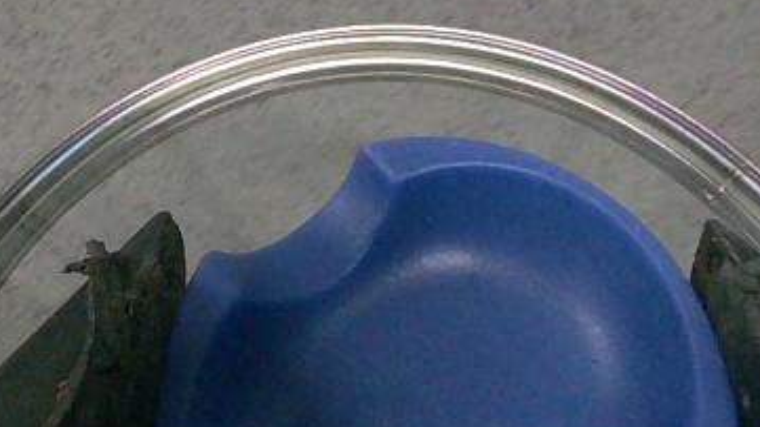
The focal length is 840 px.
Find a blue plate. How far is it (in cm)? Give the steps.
Location: (462, 385)
Edge pixels: (167, 362), (721, 362)
Apparent size = 721 - 167 = 554 px
Actual size ≈ 5.6 cm
Distance = focal length · actual size / apparent size = 840 · 5.6 / 554 = 8.5 cm
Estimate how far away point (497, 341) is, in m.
0.09
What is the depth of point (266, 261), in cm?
9.4
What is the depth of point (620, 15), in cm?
33.9
